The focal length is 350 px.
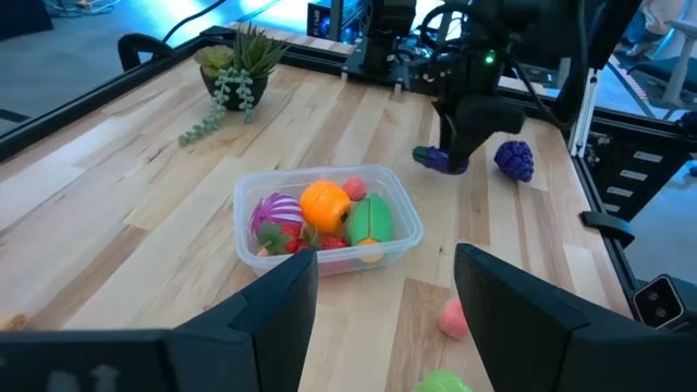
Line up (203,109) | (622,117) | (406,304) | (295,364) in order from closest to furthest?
(295,364), (406,304), (203,109), (622,117)

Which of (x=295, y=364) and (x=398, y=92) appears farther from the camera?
(x=398, y=92)

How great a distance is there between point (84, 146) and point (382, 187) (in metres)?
0.394

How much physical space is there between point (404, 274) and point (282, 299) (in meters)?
0.304

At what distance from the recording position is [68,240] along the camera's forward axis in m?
0.347

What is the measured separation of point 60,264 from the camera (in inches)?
12.85

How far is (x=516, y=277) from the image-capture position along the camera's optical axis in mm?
80

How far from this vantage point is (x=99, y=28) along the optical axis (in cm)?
314.5

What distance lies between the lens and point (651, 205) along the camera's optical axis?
1880 mm

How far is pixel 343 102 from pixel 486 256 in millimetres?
567

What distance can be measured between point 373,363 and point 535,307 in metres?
0.253

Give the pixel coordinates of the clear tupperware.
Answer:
(326, 222)

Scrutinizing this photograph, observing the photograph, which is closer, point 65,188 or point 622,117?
point 65,188

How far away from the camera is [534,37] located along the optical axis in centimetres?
31.6

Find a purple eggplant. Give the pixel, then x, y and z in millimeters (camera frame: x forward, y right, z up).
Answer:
[438,160], at (458, 112, 51)

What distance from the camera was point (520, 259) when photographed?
39.5 cm

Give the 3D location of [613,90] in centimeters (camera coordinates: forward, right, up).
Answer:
(230.6, 172.9, 71.9)

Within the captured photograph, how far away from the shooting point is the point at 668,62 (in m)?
2.056

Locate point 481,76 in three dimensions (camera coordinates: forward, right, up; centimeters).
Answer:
(38.9, 14.4, 13.6)
